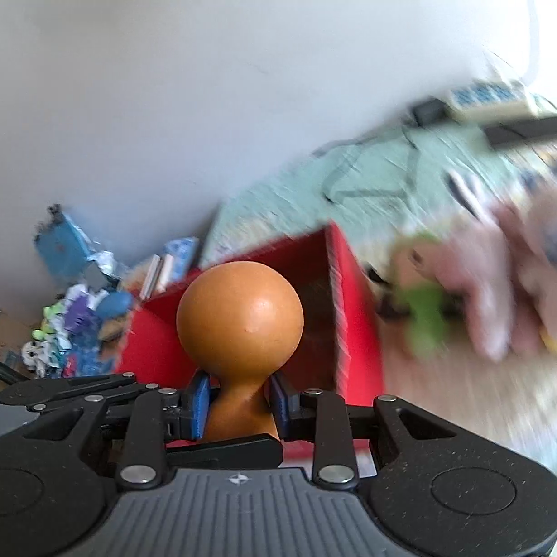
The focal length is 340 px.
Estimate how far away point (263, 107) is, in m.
0.613
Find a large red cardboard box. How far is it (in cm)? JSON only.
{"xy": [321, 260], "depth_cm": 35.1}
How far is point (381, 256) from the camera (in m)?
0.416
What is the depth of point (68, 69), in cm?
57.5
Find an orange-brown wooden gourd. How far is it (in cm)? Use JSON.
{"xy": [240, 313], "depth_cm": 12.2}
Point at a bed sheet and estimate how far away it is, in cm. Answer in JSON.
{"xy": [505, 393], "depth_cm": 22.6}
